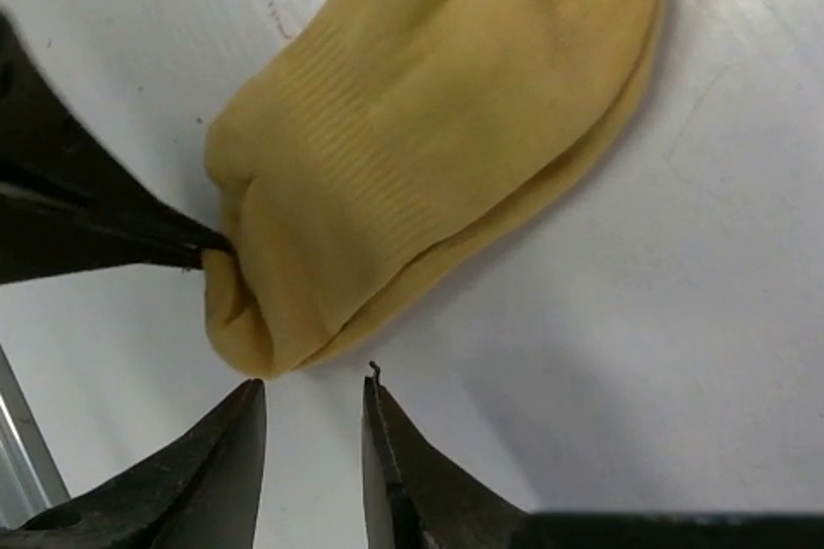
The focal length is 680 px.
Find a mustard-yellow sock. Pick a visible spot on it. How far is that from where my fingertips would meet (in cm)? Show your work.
Where the fingertips would meet: pixel (311, 399), depth: about 14.9 cm
Mustard-yellow sock: pixel (472, 67), depth: about 15.6 cm
Forward = object depth - fingertip depth = 15.6 - 14.9 = 0.7 cm
Right of the fingertips: about 3.7 cm
Down from the fingertips: about -7.5 cm
Straight-line distance = sqrt(forward^2 + right^2 + down^2) = sqrt(0.7^2 + 3.7^2 + (-7.5)^2) = 8.4 cm
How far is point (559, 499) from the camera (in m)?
0.18
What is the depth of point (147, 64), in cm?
23.5
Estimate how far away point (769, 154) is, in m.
0.14
